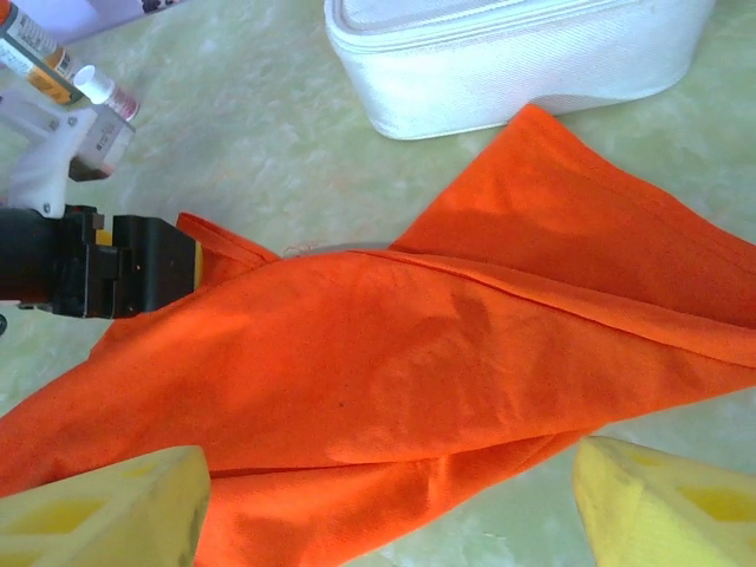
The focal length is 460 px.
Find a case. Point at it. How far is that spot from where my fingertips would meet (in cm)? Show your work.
Where the fingertips would meet: pixel (390, 464), depth ≈ 9.3 cm
Case: pixel (508, 60), depth ≈ 26.3 cm
Forward = object depth − fingertip depth = 26.3 − 9.3 = 17.0 cm
Right of the fingertips ≈ 7.2 cm
Down from the fingertips ≈ -16.5 cm
Distance = √(forward² + right² + down²) = √(17.0² + 7.2² + (-16.5)²) = 24.8 cm
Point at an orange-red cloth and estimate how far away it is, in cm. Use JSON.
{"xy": [390, 343], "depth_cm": 26.9}
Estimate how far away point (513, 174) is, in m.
0.29
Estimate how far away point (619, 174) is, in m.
0.27
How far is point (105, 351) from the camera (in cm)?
32.1
